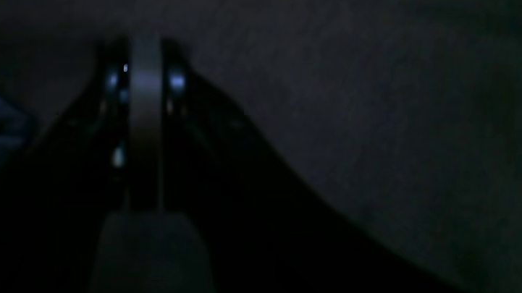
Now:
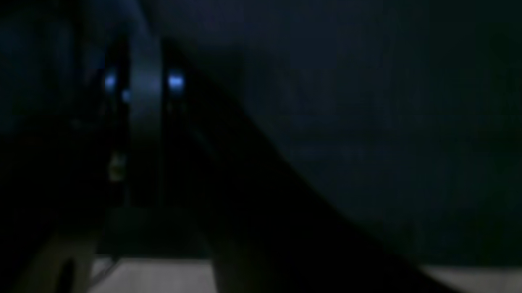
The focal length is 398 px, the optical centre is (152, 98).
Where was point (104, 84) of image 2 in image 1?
on the gripper
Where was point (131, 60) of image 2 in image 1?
on the gripper
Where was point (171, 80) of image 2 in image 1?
on the gripper
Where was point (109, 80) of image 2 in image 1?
on the gripper
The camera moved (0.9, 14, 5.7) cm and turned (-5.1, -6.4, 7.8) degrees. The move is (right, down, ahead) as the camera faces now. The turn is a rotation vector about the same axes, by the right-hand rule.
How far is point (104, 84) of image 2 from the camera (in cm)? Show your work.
In image 1: it moves with the camera, so can't triangulate
Estimated depth ≈ 8.8 cm
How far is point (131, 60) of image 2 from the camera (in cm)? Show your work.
In image 1: it moves with the camera, so can't triangulate
Estimated depth ≈ 9.4 cm
